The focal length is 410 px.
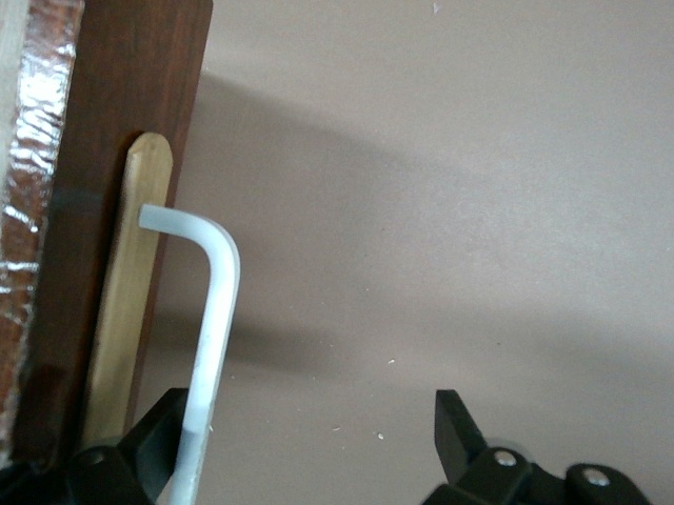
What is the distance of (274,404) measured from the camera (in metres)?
0.283

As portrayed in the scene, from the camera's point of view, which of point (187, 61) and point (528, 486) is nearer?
point (528, 486)

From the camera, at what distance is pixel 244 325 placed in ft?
0.913

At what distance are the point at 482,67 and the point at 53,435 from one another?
294mm

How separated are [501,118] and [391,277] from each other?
13.1 cm

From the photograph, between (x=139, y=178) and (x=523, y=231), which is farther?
(x=523, y=231)

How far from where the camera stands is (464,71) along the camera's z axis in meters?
0.271

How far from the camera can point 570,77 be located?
0.274m

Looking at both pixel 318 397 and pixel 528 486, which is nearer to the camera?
pixel 528 486

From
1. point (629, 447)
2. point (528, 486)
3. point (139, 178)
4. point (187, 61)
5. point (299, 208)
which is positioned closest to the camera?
point (528, 486)

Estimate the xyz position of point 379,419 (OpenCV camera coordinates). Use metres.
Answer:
(0.028, 0.115, 0.288)

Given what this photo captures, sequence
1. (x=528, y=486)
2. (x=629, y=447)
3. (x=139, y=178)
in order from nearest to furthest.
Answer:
1. (x=528, y=486)
2. (x=139, y=178)
3. (x=629, y=447)

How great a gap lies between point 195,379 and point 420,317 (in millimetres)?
190

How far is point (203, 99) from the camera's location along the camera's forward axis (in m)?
0.265

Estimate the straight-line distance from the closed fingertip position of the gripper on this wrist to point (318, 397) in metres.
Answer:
0.125

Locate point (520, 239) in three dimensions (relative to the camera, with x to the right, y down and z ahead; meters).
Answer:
(0.125, -0.012, 0.282)

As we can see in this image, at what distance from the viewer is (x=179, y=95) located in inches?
5.55

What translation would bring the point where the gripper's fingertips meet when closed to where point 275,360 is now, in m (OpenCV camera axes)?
(-0.034, 0.009, 0.117)

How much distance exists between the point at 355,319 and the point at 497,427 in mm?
131

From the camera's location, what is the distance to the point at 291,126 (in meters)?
0.269

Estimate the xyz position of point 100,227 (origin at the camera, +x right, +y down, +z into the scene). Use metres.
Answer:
(-0.066, -0.008, 0.111)

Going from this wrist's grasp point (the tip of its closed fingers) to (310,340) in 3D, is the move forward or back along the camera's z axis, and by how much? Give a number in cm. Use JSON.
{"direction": "forward", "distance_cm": 11.7}

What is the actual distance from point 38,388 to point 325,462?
229 millimetres

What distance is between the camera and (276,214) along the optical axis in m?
0.273

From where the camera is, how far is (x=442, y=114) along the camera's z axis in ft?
0.894

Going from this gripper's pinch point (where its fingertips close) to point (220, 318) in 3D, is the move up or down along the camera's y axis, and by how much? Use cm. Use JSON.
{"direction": "up", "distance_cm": 4.5}

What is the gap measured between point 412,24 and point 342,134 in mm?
85
